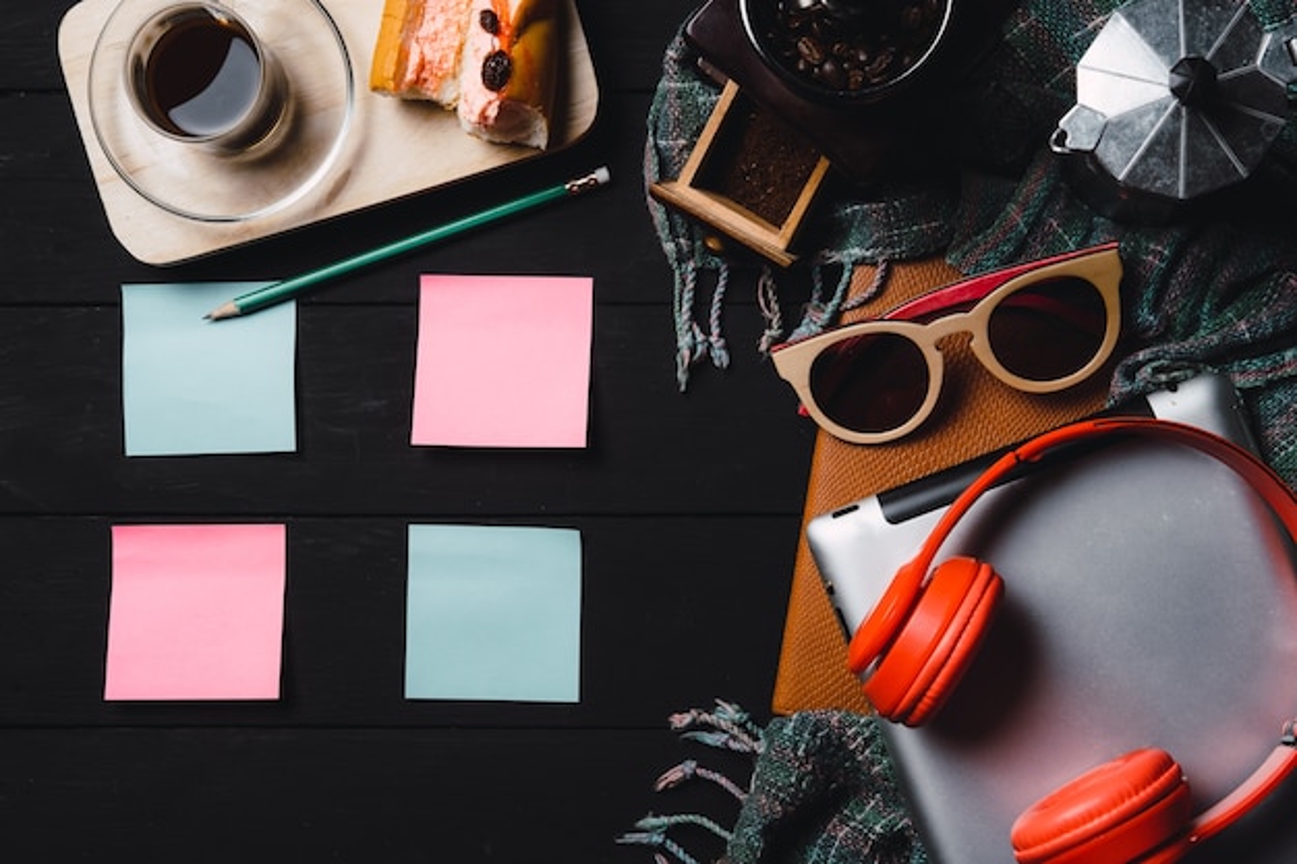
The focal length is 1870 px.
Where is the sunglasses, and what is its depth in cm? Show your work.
Location: (1001, 326)
Edges: (798, 396), (1117, 293)
Apparent size = sqrt((1117 - 798)^2 + (396 - 293)^2) = 335 px
Real size: about 14.2 cm
Distance from the camera = focal length * real size / apparent size = 1870 * 14.2 / 335 = 79.3 cm
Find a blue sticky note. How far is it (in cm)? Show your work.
Location: (206, 373)
Edges: (123, 320), (295, 427)
Apparent size = sqrt((295 - 123)^2 + (427 - 320)^2) = 203 px
Real size: about 9.0 cm
Distance from the camera = focal length * real size / apparent size = 1870 * 9.0 / 203 = 82.9 cm
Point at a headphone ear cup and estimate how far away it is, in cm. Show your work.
Location: (935, 641)
Edges: (887, 717), (985, 564)
Apparent size = sqrt((985 - 887)^2 + (717 - 564)^2) = 182 px
Real size: about 7.0 cm
Distance from the camera = focal length * real size / apparent size = 1870 * 7.0 / 182 = 71.9 cm
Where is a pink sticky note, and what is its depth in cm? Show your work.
Location: (195, 612)
Edges: (110, 699), (280, 525)
Apparent size = sqrt((280 - 110)^2 + (699 - 525)^2) = 243 px
Real size: about 10.8 cm
Distance from the camera = focal length * real size / apparent size = 1870 * 10.8 / 243 = 83.1 cm
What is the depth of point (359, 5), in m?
0.814
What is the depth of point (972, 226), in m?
0.791
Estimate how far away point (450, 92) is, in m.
0.798
